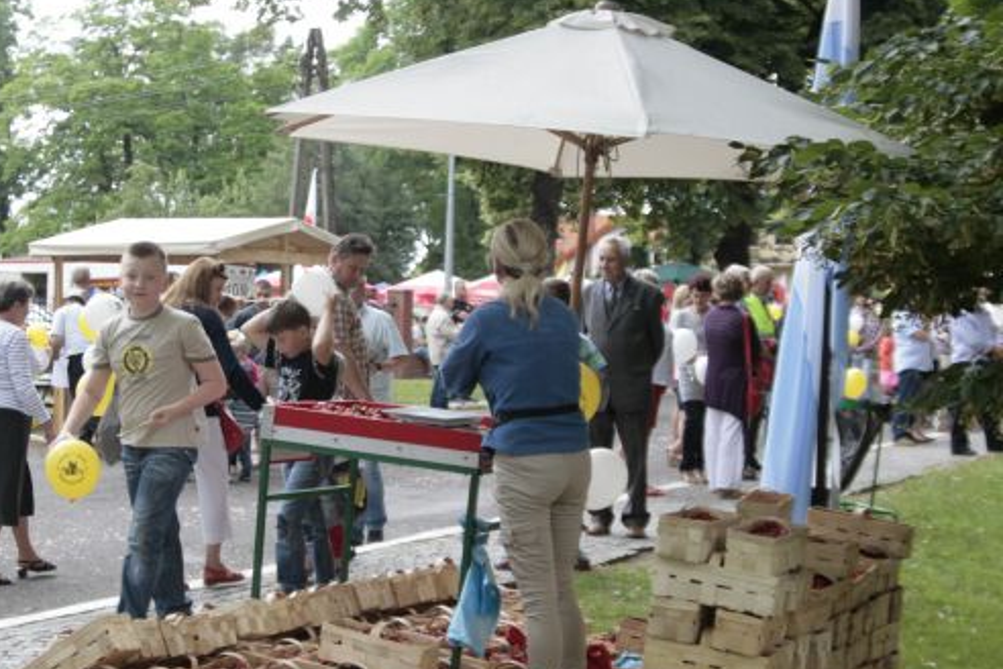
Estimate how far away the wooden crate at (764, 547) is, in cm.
518.4
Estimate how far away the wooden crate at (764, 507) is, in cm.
580.9
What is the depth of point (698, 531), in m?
5.332
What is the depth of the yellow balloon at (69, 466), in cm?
731.2
